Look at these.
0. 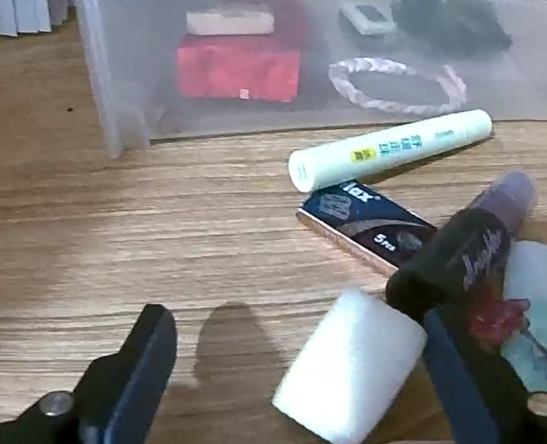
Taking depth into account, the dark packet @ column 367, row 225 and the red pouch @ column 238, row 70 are 7.6 cm apart.
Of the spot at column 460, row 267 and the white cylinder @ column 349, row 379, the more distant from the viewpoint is the spot at column 460, row 267.
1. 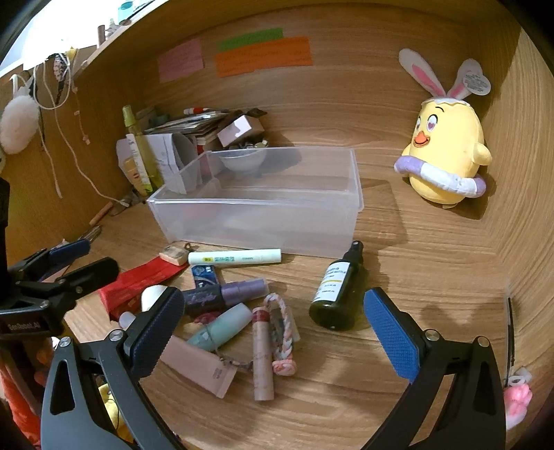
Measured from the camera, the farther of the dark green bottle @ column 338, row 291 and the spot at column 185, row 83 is the spot at column 185, row 83.
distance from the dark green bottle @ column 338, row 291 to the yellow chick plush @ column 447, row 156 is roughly 24.2 cm
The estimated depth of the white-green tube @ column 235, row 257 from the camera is 23.4 cm.
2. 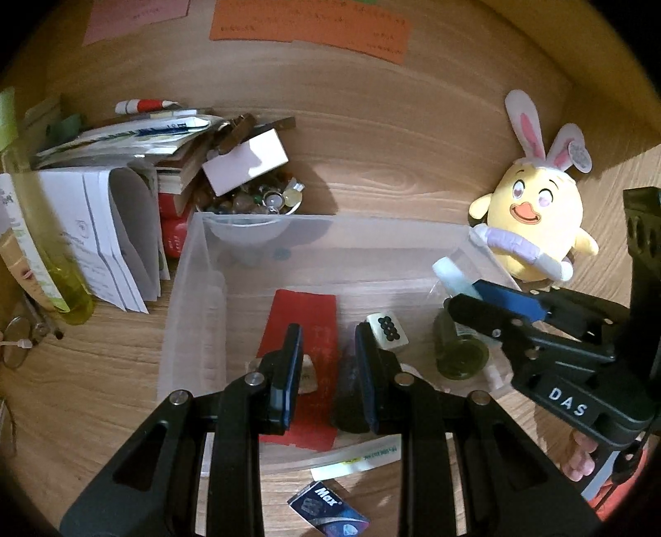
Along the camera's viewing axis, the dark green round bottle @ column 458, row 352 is 15.4 cm out.
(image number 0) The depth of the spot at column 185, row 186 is 18.2 cm.
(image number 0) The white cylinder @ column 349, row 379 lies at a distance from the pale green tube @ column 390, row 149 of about 10.1 cm.
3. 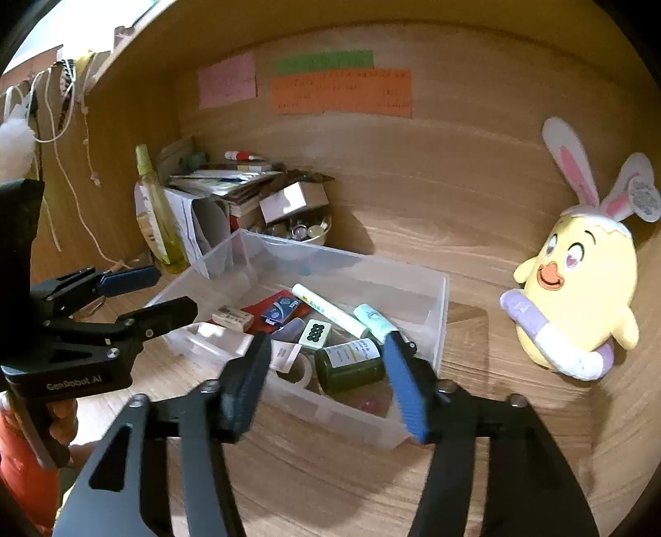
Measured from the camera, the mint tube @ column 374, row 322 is 26.2 cm away.
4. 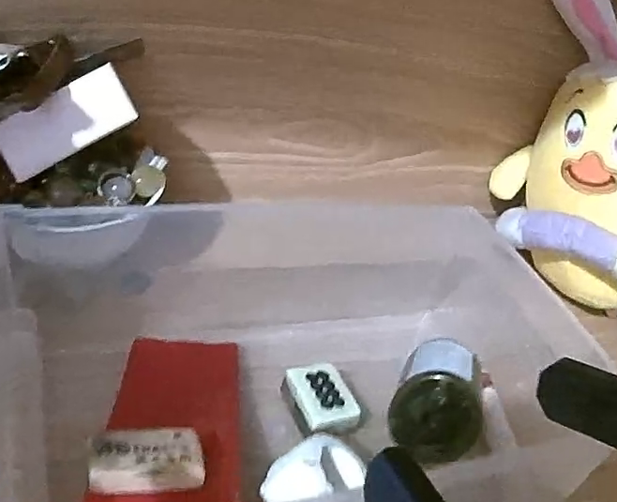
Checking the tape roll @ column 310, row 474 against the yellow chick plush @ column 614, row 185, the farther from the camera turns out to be the yellow chick plush.
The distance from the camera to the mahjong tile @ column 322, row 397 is 25.3 cm.
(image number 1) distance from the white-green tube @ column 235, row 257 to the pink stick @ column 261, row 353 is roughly 11.4 cm
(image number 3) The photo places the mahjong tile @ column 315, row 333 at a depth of 25.2 cm.
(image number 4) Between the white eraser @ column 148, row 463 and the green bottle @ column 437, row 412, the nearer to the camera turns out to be the white eraser.
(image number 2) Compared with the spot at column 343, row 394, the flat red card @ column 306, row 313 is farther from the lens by 5.9 cm.
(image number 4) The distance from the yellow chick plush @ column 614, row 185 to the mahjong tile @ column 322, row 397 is 25.3 cm.
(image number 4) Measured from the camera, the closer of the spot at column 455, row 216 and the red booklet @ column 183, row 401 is the red booklet @ column 183, row 401.
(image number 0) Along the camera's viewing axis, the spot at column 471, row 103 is 20.7 cm out.
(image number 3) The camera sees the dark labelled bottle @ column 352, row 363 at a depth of 19.2 cm.
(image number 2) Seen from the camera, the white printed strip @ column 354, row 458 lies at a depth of 12.2 cm.
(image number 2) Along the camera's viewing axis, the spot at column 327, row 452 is 12.1 cm out.
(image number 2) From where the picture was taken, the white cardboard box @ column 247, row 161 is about 19.7 cm away.
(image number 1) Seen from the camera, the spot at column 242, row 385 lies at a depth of 14.1 cm.
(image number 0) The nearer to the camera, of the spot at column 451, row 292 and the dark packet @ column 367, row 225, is the spot at column 451, row 292.
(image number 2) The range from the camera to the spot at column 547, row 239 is 23.3 cm.
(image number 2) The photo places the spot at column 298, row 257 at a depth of 21.1 cm.
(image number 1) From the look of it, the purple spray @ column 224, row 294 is 19.1 cm from the camera.
